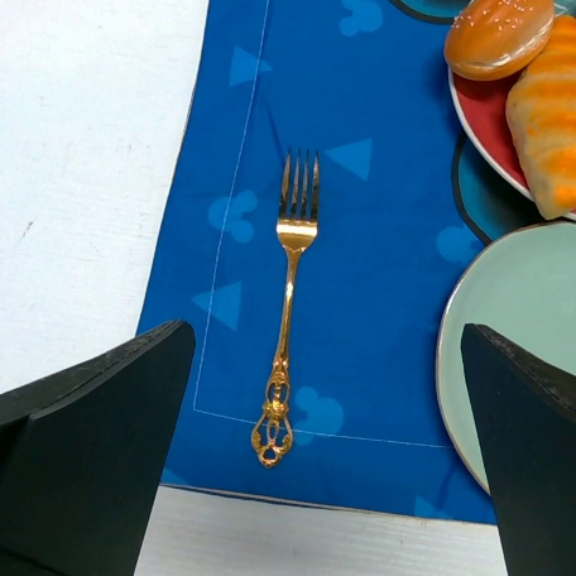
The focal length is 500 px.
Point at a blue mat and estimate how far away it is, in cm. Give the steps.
Pixel: (365, 260)
Edge pixels: (155, 256), (479, 241)
Apparent span = sqrt((479 - 155)^2 + (256 - 241)^2) = 324 px
Actual span: about 22.1 cm
Distance from the camera = focal length * actual span / apparent span = 500 * 22.1 / 324 = 34.1 cm
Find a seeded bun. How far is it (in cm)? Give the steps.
Pixel: (498, 27)
Edge pixels: (471, 1), (531, 61)
Apparent span = sqrt((531 - 471)^2 + (61 - 1)^2) = 85 px
Actual span: about 5.5 cm
Distance from the camera = focal length * actual span / apparent span = 500 * 5.5 / 85 = 32.4 cm
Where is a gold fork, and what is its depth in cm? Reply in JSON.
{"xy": [287, 312], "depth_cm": 32.7}
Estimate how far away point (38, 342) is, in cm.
31.7
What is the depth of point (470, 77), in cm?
33.1
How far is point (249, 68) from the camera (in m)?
0.360
